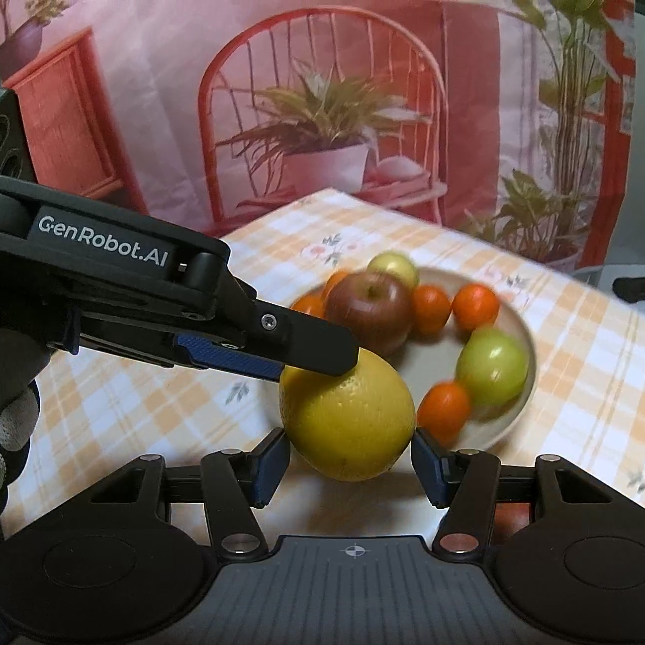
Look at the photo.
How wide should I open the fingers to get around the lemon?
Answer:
Around 4.8 cm, I'd say.
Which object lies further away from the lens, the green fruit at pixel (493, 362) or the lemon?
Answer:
The green fruit is farther.
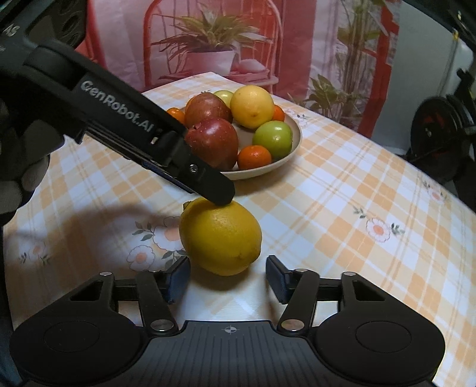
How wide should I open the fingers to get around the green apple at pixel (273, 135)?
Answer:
Around 4.5 cm, I'd say.
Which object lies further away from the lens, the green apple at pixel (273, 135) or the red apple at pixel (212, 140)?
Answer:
The green apple is farther.
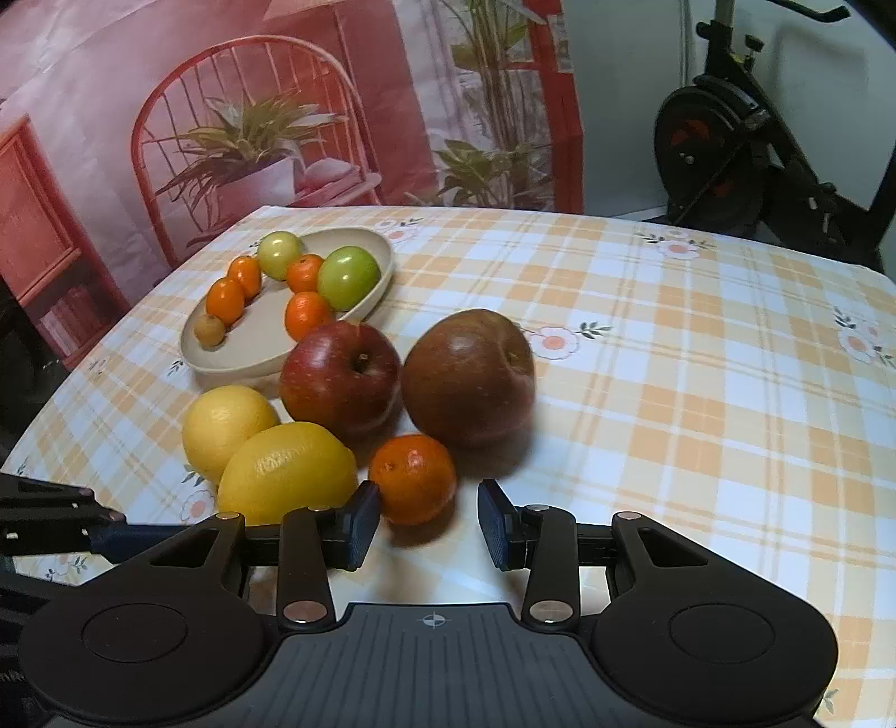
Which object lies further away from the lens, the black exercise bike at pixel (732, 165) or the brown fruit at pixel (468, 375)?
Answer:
The black exercise bike is farther.
